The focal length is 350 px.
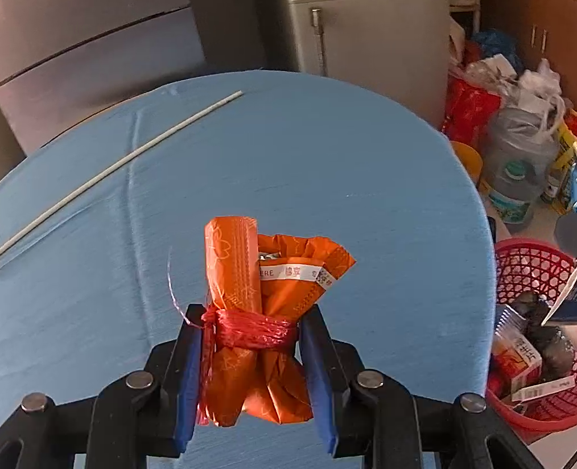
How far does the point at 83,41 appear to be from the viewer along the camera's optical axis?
0.626 metres

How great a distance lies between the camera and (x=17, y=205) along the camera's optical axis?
485 mm

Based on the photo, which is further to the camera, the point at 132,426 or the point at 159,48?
the point at 159,48

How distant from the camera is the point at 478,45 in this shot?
114.3cm

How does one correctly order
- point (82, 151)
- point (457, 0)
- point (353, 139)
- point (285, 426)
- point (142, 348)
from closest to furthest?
point (285, 426), point (142, 348), point (353, 139), point (82, 151), point (457, 0)

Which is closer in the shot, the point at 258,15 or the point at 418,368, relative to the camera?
the point at 418,368

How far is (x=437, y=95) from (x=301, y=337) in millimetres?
1161

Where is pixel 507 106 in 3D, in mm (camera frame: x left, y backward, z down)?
(-766, -975, -426)

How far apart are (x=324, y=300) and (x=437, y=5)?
3.212 feet

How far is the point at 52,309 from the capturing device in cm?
32.7

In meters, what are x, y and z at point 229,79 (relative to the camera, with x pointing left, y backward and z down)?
(0.120, -0.680, -0.327)

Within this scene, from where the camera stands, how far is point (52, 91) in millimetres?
677

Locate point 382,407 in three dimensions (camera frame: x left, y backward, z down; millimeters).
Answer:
(-22, -71, 39)

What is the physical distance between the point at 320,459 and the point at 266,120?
47.5 cm

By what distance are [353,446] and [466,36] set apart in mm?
1685

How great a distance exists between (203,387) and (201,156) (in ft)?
1.418

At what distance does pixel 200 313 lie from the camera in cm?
11.2

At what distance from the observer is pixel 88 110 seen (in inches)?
29.62

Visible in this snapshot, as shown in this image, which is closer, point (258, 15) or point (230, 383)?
point (230, 383)

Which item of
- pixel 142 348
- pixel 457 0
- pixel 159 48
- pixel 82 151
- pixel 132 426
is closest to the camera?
pixel 132 426

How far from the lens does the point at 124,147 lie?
0.545 metres

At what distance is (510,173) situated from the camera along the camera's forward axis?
91.2 cm

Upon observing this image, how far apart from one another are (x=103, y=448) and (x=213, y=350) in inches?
2.33
